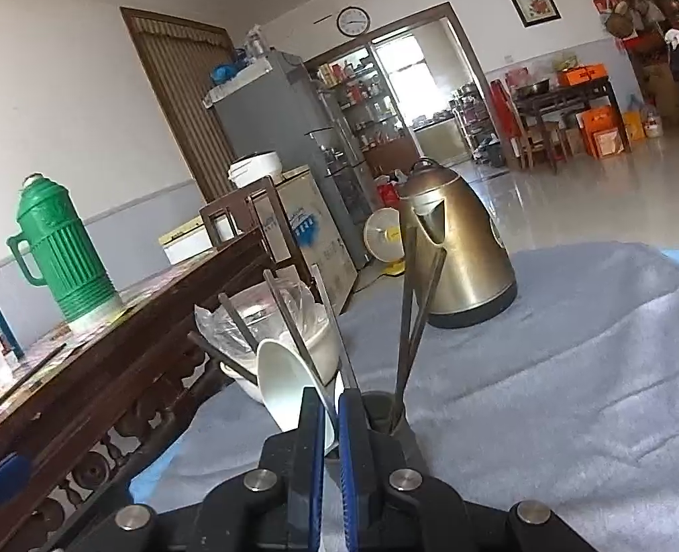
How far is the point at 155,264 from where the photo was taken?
1968mm

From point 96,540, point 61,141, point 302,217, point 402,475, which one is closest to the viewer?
point 96,540

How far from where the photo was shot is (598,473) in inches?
9.73

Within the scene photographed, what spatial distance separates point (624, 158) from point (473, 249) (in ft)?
11.32

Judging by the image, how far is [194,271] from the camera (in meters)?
0.76

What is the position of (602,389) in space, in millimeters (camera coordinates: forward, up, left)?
(323, -105, -251)

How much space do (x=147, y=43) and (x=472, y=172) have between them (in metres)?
3.57

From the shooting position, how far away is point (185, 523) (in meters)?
0.07

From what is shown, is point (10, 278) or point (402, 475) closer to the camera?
point (402, 475)

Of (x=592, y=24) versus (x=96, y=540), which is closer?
(x=96, y=540)

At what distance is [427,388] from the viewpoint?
0.46m

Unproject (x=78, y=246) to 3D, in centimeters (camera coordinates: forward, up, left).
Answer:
(66.0, 5.9, 48.6)

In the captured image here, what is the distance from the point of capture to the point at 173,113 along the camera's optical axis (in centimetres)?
243.7

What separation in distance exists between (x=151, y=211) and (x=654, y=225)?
2.69 m

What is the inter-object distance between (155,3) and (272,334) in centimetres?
321.8

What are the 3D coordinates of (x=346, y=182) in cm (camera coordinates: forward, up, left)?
(318.5, 73.6, -5.8)

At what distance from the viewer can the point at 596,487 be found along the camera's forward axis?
23.6cm

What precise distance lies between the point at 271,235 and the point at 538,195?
7.534 ft

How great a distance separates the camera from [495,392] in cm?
40.0

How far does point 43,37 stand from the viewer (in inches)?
58.21

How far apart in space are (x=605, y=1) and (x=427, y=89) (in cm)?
246.4

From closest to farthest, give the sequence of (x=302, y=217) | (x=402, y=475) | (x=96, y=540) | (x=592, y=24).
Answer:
(x=96, y=540) → (x=402, y=475) → (x=302, y=217) → (x=592, y=24)

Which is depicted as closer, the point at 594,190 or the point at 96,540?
the point at 96,540
